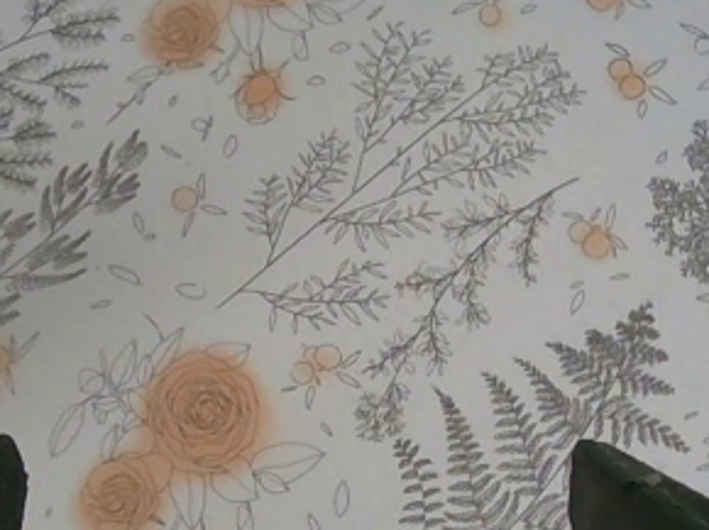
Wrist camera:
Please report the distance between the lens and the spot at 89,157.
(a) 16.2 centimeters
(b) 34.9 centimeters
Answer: b
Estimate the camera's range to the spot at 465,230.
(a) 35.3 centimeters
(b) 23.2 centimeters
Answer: a
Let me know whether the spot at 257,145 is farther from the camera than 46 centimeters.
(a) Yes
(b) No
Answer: b
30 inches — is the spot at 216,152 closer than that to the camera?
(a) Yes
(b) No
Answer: a
